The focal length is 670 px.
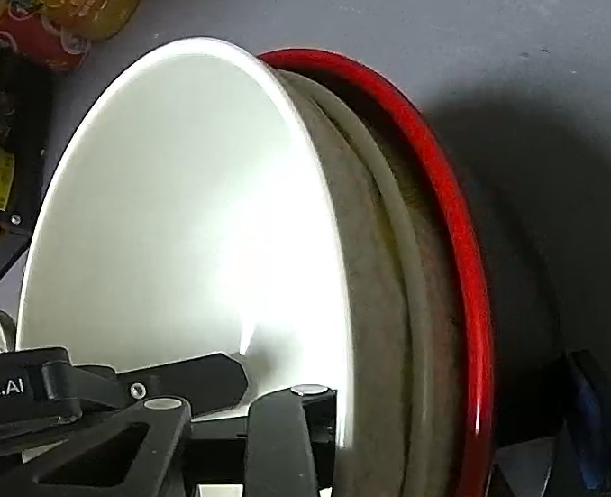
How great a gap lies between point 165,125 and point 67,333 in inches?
2.86

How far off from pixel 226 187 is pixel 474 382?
11.2cm

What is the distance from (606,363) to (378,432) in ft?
0.331

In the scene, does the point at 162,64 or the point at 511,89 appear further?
the point at 511,89

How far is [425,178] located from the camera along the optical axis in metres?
0.127

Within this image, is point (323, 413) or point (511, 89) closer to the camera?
point (323, 413)

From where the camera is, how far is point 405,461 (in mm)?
106

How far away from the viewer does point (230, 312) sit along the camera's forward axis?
21.2 centimetres

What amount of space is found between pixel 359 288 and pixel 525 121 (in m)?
0.134

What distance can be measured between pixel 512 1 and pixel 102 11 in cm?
36.0

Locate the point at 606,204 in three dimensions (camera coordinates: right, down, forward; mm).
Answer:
(88, -13, 183)

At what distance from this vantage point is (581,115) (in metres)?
0.195

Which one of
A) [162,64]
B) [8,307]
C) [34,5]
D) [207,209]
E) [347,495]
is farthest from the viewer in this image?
[8,307]

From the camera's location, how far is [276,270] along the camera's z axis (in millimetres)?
203

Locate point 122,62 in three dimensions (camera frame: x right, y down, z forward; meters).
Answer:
(-0.144, -0.135, 0.482)

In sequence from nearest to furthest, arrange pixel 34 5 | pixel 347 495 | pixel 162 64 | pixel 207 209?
pixel 347 495
pixel 162 64
pixel 207 209
pixel 34 5

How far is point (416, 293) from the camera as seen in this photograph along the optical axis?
112 mm

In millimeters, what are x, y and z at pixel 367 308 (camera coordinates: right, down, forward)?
(9, 9, 104)

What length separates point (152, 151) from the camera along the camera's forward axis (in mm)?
190

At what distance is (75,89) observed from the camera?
0.545 meters

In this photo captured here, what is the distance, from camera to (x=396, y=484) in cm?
10.4

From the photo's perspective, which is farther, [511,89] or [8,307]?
[8,307]

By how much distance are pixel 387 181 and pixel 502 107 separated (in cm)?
11.7
